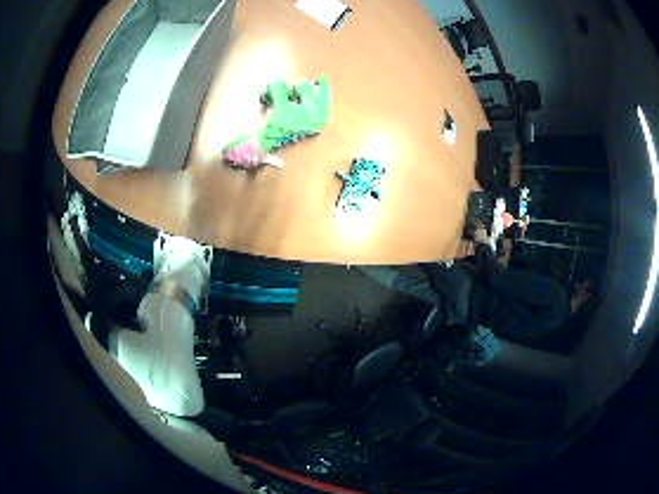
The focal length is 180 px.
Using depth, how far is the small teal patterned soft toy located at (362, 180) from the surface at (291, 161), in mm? Approximately 176mm.
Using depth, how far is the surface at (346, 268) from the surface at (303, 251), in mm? Approximately 1160mm.
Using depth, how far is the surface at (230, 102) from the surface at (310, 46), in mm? Approximately 263mm.
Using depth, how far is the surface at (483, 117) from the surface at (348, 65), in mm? Approximately 1483mm.
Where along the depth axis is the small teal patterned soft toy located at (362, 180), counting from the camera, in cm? 40.2cm or so.
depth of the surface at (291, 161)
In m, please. Estimated at 0.367m.
